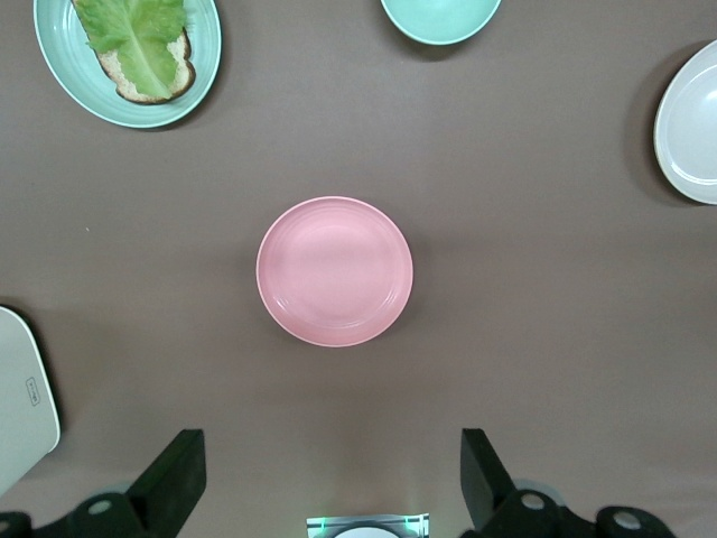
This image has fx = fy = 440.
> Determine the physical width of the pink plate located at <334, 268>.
About 197 mm.
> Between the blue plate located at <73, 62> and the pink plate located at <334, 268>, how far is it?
That's roughly 385 mm.
